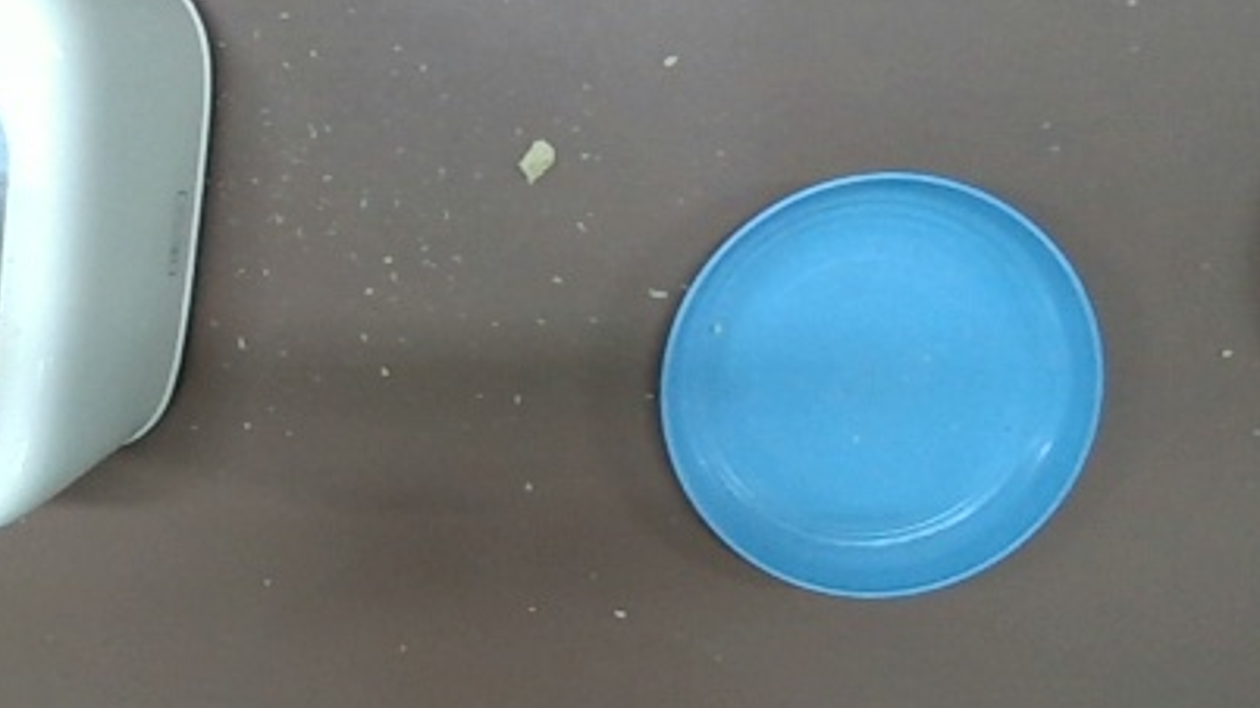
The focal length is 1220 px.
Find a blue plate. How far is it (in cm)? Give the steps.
Position in the image: (882, 358)
Edges: (662, 385), (1101, 385)
Apparent size = 1101 − 662 = 439 px
True size ≈ 19.7 cm
Depth = focal length × true size ÷ apparent size = 1220 × 19.7 ÷ 439 = 54.7 cm
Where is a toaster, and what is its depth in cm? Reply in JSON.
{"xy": [39, 45], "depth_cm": 40.9}
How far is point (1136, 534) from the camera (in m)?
0.580
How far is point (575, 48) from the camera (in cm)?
55.5
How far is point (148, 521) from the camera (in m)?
0.605
